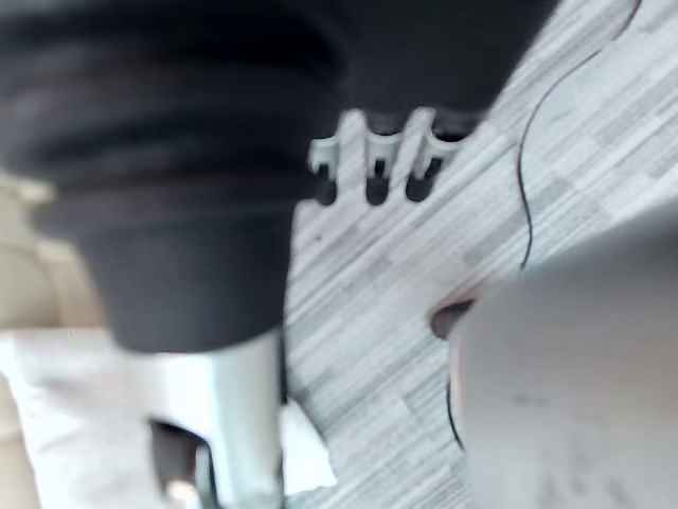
hey which is further back, the surface at (506, 335) or the surface at (584, 107)
=> surface at (584, 107)
What depth would a depth sensor at the camera report for the surface at (554, 472) in inches?
=> 4.8
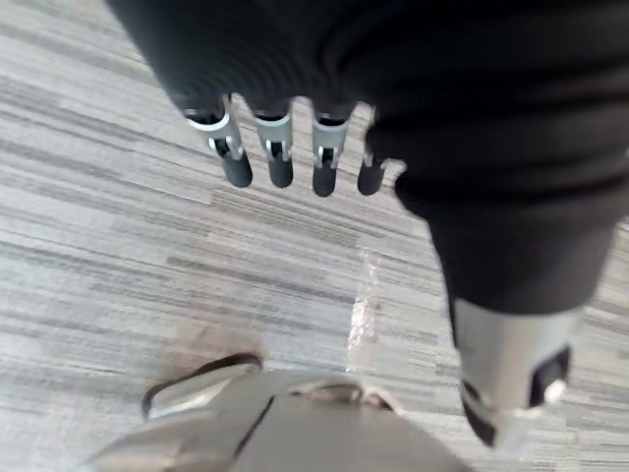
hey which is further back, the surface at (338, 437) or the surface at (137, 75)
=> surface at (137, 75)
What depth would a depth sensor at the camera report for the surface at (179, 455) in inches?
=> 7.3
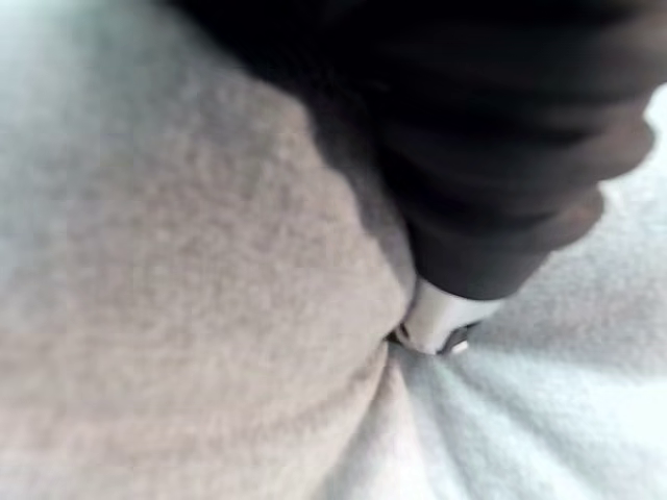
What depth would a depth sensor at the camera report for the surface at (331, 230) in inches?
=> 2.5
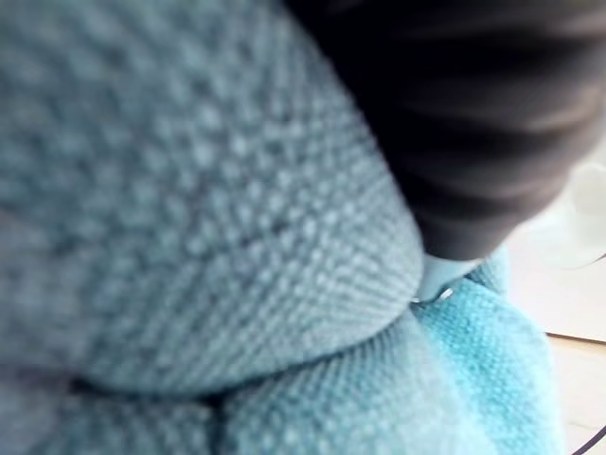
What depth would a depth sensor at the camera report for the surface at (365, 310) in inches?
=> 2.7
